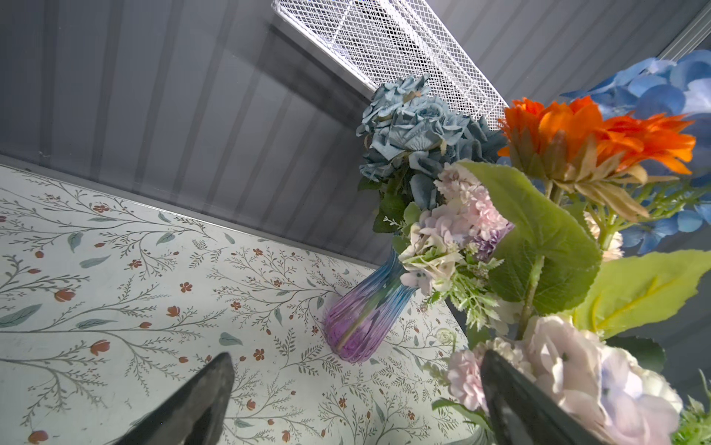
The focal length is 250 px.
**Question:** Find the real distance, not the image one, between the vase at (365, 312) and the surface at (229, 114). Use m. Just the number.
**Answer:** 0.384

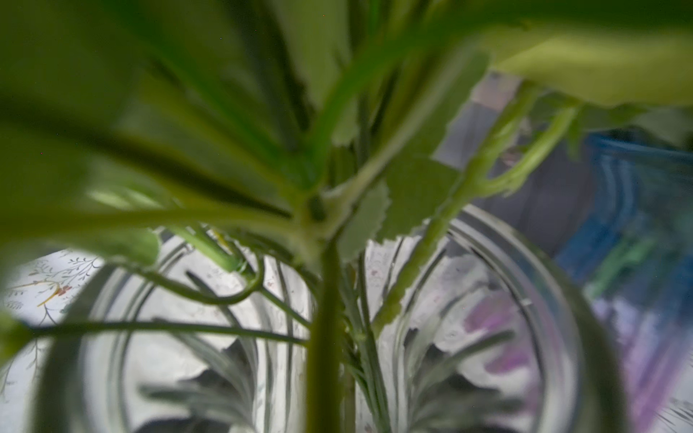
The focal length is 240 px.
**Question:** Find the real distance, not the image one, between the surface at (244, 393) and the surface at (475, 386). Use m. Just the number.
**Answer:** 0.104

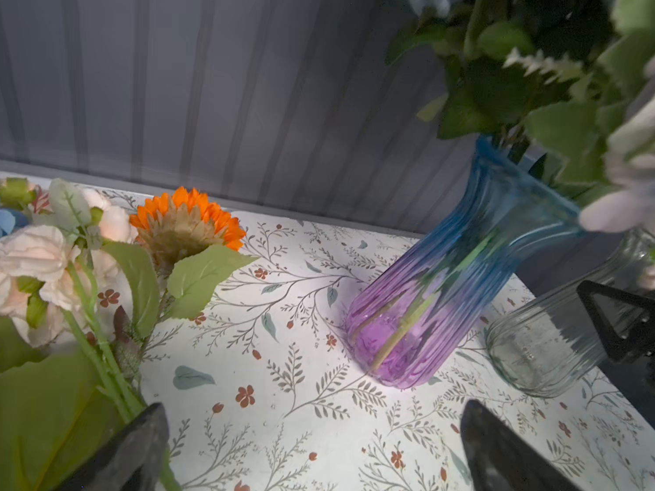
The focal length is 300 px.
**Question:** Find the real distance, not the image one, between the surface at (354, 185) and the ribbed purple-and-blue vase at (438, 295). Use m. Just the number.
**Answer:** 0.279

